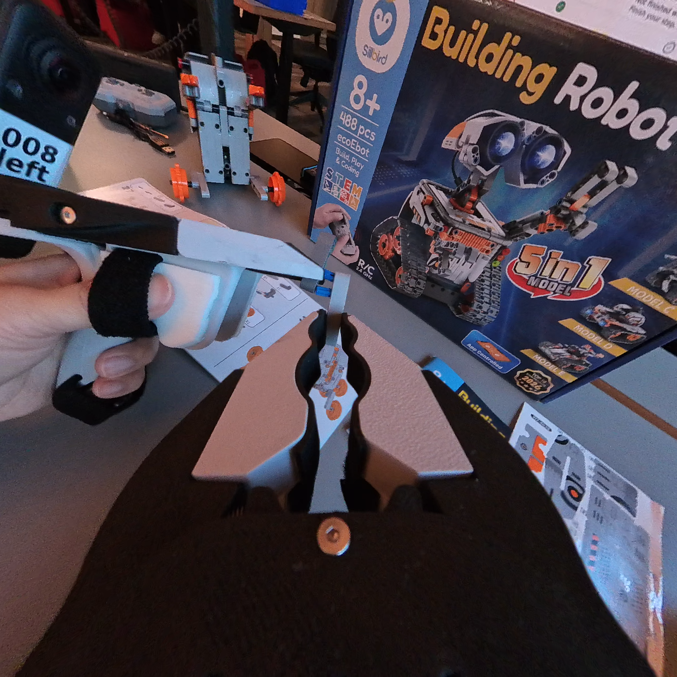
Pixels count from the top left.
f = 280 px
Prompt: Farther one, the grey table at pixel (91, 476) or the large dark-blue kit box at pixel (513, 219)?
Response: The large dark-blue kit box

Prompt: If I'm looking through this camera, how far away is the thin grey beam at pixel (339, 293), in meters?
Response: 0.146 m

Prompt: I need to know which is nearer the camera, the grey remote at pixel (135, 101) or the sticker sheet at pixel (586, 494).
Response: The sticker sheet

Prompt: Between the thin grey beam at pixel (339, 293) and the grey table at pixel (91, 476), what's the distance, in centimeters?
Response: 17.7 cm

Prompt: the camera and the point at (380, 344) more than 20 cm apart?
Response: No

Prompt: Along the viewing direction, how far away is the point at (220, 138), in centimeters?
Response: 33.9 cm

